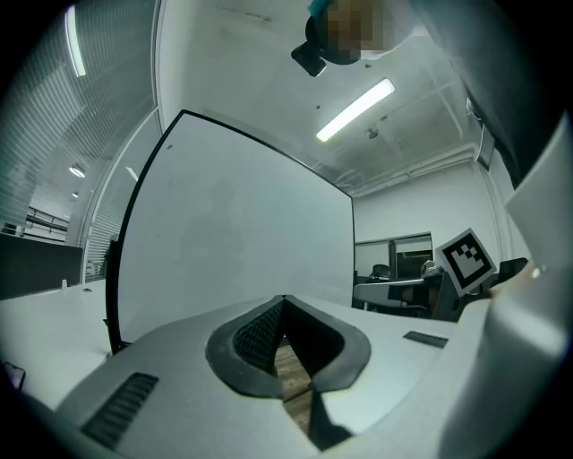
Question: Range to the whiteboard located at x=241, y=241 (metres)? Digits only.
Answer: 0.43

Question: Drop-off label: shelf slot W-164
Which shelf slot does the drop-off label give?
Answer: W-164

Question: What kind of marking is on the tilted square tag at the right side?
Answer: A black and white blocky pattern

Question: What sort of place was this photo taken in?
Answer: It was taken indoors, in a room that looks like an office or lab.

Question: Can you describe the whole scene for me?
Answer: A wide fisheye view looks past dark gripper fingers toward a large blank white panel with a black edge. Bright strip lights hang overhead, and a person with a blurred face leans in at the top. Glass panels are on the left, and a tilted square tag and some office clutter are on the right.

